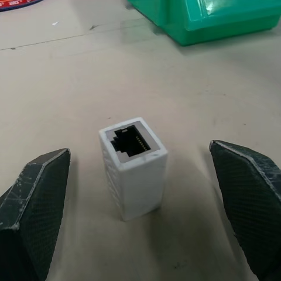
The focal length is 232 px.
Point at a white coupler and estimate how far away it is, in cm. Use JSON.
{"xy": [132, 166], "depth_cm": 7.6}
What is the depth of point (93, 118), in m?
0.136
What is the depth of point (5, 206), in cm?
6.1
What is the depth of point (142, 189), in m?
0.084
